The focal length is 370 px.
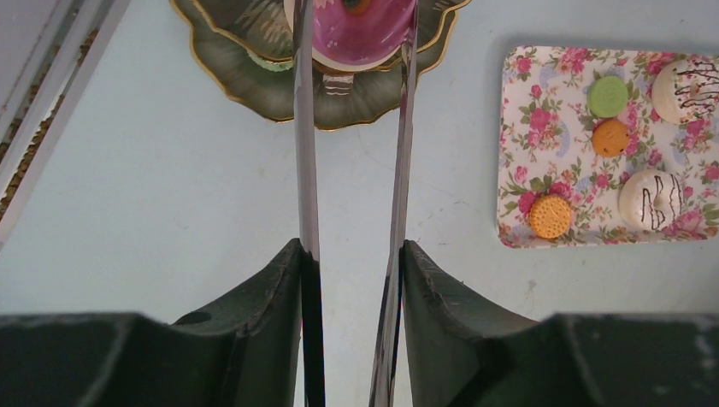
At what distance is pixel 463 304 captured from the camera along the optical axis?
0.08 metres

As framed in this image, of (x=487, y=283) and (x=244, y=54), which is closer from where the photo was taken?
(x=244, y=54)

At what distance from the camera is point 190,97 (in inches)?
13.67

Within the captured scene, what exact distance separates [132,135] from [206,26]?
12.4 cm

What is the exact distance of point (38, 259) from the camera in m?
0.34

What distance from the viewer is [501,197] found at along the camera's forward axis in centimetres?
40.2

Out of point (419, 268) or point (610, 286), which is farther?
point (610, 286)

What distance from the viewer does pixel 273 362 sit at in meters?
0.08

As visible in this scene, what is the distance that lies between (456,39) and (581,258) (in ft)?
0.95

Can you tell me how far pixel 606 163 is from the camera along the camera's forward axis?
41.6 cm

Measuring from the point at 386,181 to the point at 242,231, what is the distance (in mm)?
155

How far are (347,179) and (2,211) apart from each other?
32.4cm

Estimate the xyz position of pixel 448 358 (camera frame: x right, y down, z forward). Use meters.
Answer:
(0.017, 0.030, 0.071)

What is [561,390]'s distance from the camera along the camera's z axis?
1.51 inches

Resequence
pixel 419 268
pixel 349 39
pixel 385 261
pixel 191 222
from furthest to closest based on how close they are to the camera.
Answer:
pixel 385 261, pixel 191 222, pixel 349 39, pixel 419 268

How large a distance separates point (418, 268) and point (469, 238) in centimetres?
31.4

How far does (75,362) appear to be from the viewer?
1.24 inches

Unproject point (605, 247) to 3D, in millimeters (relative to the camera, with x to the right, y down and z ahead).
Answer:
(295, 53, 435)

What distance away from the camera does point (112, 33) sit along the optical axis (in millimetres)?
333

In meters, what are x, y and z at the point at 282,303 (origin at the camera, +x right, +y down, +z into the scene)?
(-0.019, 0.025, 0.091)

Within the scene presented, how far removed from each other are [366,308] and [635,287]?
0.34 meters

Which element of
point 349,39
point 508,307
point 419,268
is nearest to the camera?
point 419,268
